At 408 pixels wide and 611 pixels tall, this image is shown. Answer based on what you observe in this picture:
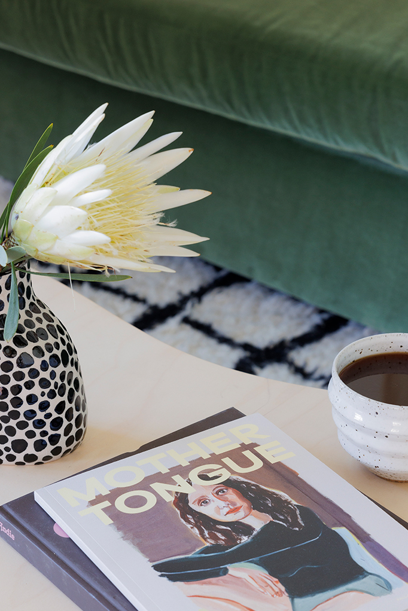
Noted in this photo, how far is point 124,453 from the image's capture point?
0.58 meters

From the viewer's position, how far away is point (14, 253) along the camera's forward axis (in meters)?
0.50

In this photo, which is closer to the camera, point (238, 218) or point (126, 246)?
point (126, 246)

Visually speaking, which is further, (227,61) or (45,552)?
(227,61)

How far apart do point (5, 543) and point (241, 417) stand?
0.18 metres

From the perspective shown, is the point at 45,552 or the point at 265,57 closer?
the point at 45,552

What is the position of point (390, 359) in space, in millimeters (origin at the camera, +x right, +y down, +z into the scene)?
(129, 38, 585)

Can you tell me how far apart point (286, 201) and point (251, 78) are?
0.19 m

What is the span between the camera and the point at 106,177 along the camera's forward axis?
505 millimetres

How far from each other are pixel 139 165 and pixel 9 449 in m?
0.21

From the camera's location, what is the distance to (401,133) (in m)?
1.06

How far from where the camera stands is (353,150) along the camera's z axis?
1132 mm

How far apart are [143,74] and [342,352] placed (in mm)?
837

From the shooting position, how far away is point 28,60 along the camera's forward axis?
1.54 m

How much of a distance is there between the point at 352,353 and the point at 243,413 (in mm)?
96

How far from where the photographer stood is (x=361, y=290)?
125cm

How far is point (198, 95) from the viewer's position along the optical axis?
125 centimetres

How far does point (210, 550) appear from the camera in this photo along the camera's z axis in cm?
47

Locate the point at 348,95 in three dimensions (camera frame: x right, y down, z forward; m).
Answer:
(0.18, -0.26, 1.09)

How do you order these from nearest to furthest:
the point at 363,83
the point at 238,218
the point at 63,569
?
the point at 63,569 < the point at 363,83 < the point at 238,218

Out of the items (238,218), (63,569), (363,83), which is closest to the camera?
(63,569)

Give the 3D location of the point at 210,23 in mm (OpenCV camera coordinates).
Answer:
(10, -389, 1210)

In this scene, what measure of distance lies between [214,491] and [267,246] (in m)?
0.84
